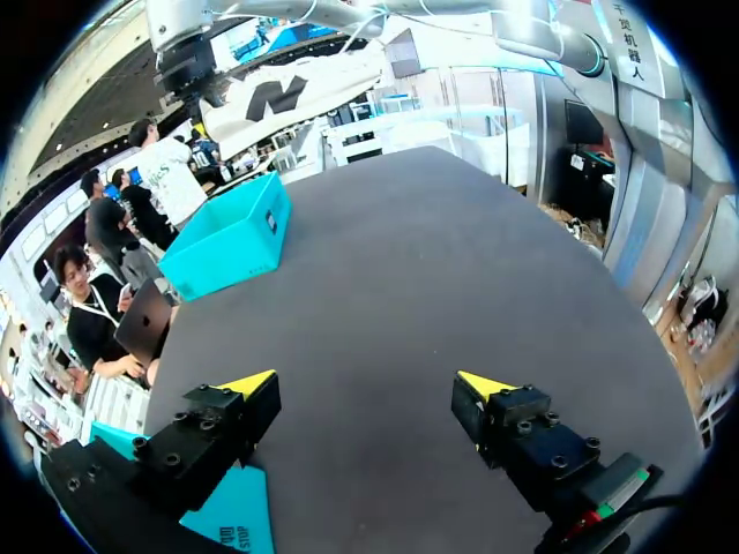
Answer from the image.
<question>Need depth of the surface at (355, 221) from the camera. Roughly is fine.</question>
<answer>That's 59 cm.</answer>
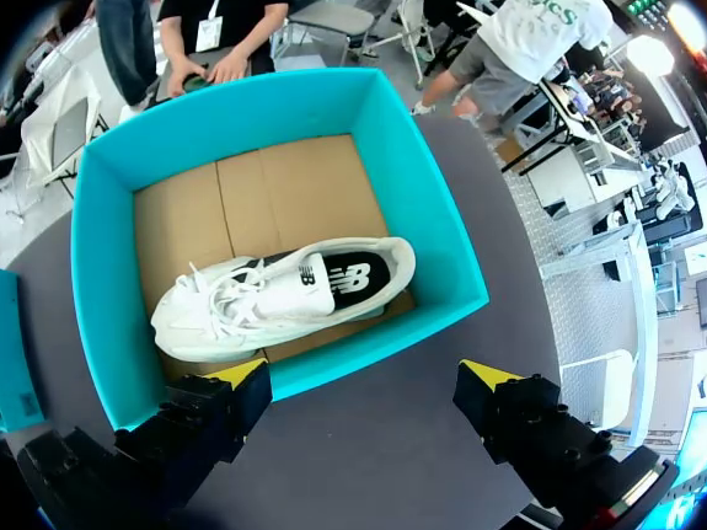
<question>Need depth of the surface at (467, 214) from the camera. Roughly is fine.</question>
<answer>That's 42 cm.</answer>
